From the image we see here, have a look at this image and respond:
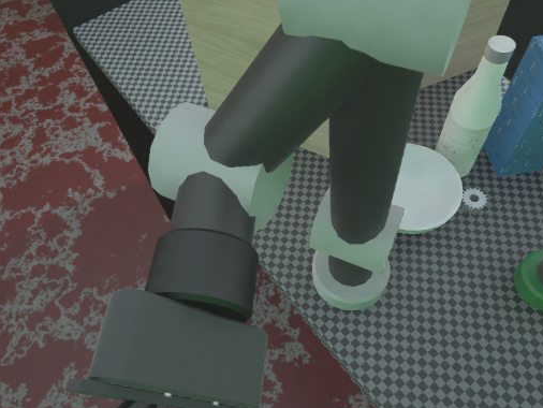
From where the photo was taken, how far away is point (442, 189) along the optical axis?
0.67 metres

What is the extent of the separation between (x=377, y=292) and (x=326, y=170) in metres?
0.23

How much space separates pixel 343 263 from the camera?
0.54 m

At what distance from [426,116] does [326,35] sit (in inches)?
23.42

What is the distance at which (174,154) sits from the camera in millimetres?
324

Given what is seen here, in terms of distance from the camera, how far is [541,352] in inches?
22.09

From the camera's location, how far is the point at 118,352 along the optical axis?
24.4cm

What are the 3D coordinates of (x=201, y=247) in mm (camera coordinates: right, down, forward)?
(-44, 27, 283)

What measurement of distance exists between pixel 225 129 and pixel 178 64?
0.65 meters

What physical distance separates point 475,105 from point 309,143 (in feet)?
0.84

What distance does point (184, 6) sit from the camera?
2.068 feet

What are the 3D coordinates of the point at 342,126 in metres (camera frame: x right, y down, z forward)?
(0.049, -0.053, 0.308)

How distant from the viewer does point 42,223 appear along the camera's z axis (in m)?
1.74

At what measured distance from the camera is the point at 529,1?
1055 mm

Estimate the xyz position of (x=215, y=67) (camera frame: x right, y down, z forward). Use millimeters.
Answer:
(-88, -213, 703)

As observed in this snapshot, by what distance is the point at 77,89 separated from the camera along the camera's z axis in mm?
2121
